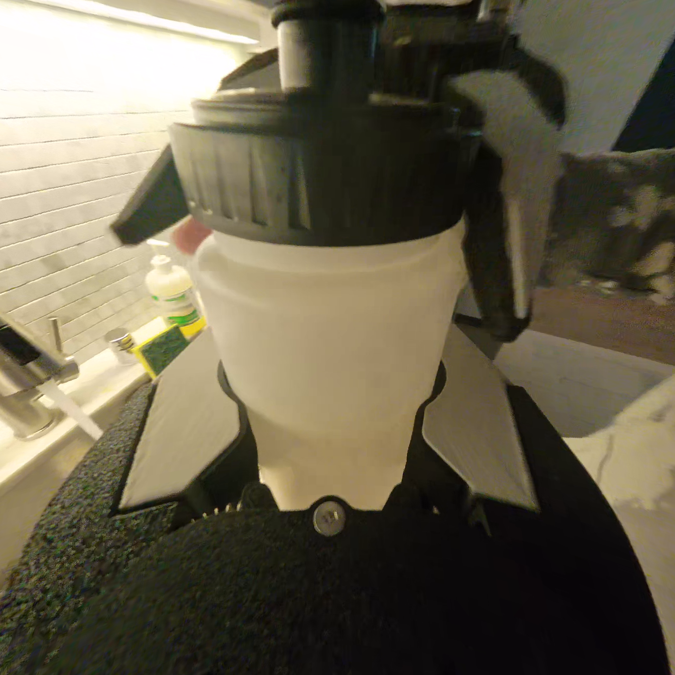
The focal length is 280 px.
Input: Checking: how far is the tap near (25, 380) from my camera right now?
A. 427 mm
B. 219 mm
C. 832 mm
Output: B
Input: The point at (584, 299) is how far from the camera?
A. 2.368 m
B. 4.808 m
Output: A
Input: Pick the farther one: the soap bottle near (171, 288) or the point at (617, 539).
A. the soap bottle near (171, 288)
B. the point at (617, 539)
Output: A
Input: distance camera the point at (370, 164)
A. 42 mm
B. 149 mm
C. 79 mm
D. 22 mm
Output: A
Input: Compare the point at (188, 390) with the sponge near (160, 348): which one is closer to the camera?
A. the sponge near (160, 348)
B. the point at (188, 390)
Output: B
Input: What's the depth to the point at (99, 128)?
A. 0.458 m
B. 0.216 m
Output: A
